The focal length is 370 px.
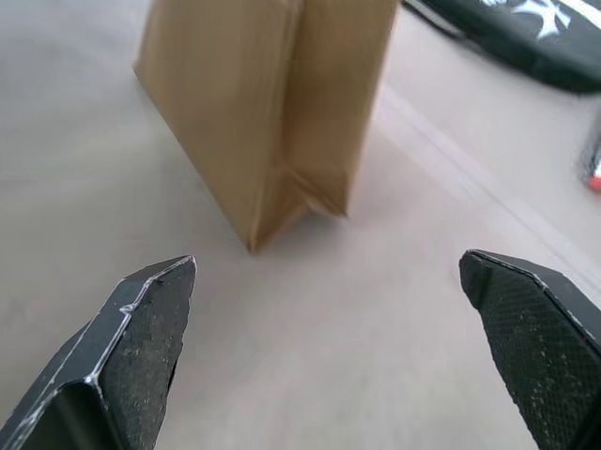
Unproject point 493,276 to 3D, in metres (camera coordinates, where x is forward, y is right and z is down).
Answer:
(0.088, 0.047, 0.012)

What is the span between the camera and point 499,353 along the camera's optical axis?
0.283 ft

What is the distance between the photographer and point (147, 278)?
77mm

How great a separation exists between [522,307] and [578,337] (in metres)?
0.015

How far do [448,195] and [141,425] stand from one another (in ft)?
0.881

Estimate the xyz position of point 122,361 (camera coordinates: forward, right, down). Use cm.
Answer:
(6.3, -2.9, 2.3)

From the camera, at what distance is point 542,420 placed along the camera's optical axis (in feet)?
0.231

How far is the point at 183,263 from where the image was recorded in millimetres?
92

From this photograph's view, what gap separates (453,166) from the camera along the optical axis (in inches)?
12.02

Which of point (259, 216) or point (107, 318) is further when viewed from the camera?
point (259, 216)

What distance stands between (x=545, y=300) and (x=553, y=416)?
0.021 meters

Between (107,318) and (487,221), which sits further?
(487,221)

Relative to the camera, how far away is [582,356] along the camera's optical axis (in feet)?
0.197

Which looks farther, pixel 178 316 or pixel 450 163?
pixel 450 163

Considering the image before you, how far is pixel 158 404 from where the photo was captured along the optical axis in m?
0.074

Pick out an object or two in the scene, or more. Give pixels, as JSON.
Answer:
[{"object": "bag", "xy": [262, 104]}]

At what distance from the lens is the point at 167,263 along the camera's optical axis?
0.306 feet
